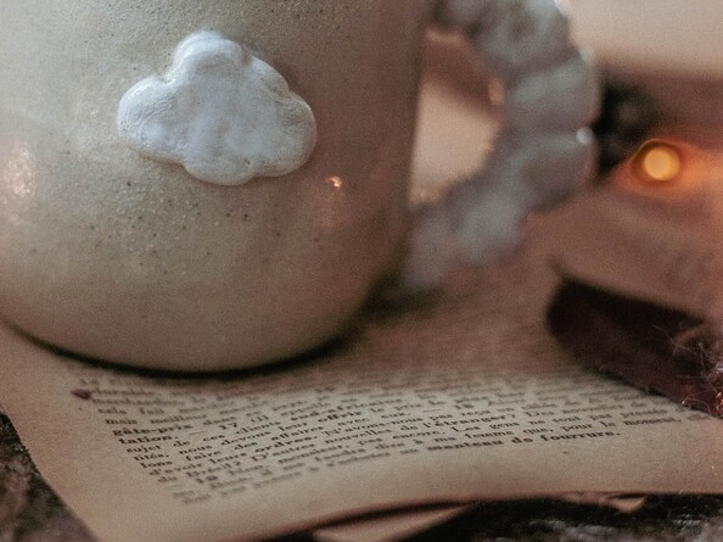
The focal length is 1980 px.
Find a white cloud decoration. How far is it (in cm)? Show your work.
Position in the image: (219, 116)
Endpoints: (122, 96), (314, 134)
Size in the image = √((314 − 122)² + (134 − 96)²) = 196 px
Physical size ≈ 3.4 cm
Distance from the camera = focal length × physical size / size in the image = 1980 × 3.4 / 196 = 34.3 cm
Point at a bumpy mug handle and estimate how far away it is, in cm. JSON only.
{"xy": [528, 116], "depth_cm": 38.3}
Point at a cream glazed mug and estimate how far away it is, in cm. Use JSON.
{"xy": [227, 90], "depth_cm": 33.9}
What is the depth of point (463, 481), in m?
0.329
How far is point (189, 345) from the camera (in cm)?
35.9
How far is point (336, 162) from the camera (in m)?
0.357
